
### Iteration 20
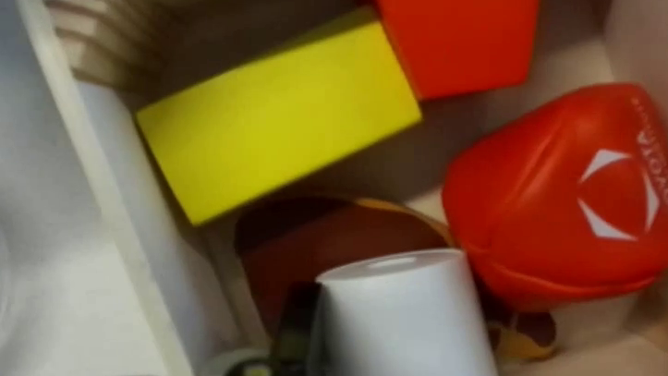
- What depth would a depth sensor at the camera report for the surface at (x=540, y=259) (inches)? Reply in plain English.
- The depth is 6.1 inches.
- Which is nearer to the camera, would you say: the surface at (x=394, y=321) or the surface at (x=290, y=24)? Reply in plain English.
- The surface at (x=394, y=321) is closer.
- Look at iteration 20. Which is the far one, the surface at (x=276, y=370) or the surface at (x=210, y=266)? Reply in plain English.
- The surface at (x=210, y=266) is the more distant one.

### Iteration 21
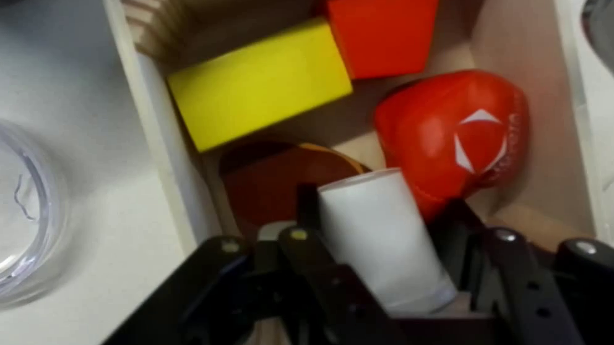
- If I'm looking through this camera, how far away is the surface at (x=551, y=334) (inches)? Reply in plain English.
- 3.3 inches from the camera.
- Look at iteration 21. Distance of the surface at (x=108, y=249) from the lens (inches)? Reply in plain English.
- 7.6 inches.

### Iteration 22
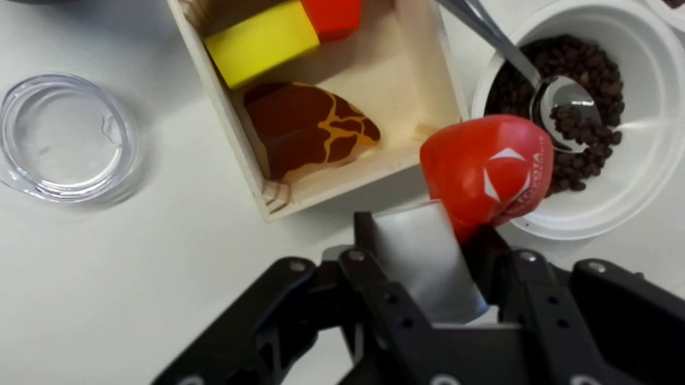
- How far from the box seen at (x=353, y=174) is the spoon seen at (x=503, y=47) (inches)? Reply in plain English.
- Roughly 4.4 inches in a straight line.
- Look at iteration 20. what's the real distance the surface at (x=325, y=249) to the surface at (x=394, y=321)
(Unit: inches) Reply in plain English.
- Around 1.7 inches.
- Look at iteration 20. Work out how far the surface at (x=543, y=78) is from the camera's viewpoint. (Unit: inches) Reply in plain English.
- I'd estimate 7.4 inches.
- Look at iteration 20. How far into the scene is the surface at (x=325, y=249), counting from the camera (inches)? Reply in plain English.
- It's about 7.2 inches away.
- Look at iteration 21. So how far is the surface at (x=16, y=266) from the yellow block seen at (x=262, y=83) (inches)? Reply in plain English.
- They're about 5.1 inches apart.
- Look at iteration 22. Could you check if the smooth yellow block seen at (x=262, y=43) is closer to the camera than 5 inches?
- no
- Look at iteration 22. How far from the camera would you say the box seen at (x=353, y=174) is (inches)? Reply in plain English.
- The depth is 9.4 inches.
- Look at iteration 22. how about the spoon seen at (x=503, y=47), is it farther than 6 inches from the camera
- yes
